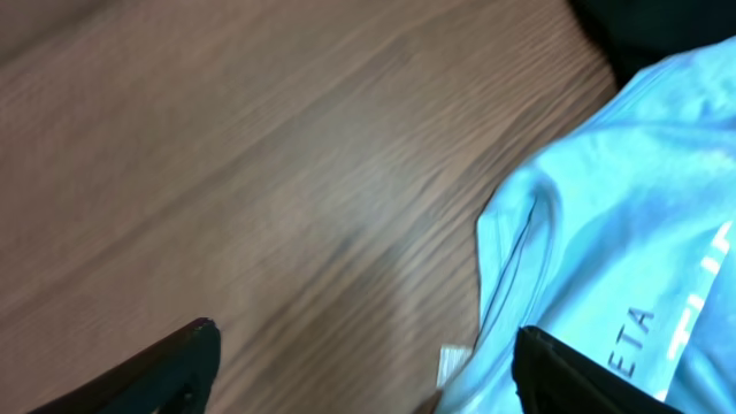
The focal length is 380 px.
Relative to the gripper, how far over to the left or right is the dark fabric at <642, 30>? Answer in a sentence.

Seen from the wrist camera, the dark fabric at <642, 30> is offset from the fingertips by 20.7 cm to the right.

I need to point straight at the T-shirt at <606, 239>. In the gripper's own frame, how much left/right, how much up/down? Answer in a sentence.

The alignment correction needed for the T-shirt at <606, 239> in gripper coordinates is 15.2 cm to the right and 5.0 cm down.

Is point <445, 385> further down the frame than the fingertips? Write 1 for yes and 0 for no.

1.

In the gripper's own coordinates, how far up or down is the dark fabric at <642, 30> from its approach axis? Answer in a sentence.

The up/down offset of the dark fabric at <642, 30> from the tool axis, in gripper coordinates, is 7.0 cm up.

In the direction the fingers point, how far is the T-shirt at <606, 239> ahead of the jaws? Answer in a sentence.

Ignoring sideways offset, the T-shirt at <606, 239> is ahead of the fingertips along the gripper's axis by 13.3 cm.

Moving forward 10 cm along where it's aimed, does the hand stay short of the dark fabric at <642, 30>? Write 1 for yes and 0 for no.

1

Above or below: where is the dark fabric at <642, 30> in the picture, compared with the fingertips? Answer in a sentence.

The dark fabric at <642, 30> appears above the fingertips in the picture.

